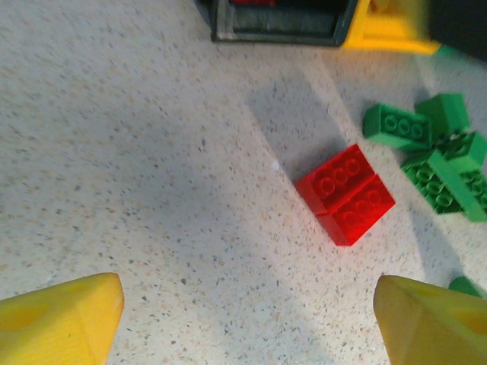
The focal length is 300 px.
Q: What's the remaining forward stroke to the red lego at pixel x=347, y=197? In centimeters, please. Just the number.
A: 14.4
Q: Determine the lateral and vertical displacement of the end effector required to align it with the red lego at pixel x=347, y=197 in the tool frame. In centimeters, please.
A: right: 8.1 and down: 4.8
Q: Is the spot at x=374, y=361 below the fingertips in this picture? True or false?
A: True
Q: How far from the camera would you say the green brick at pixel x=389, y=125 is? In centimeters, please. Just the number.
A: 28.1
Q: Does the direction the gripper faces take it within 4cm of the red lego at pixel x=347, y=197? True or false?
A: False
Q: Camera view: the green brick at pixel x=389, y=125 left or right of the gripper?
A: right
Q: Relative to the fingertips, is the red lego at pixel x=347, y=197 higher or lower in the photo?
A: Higher
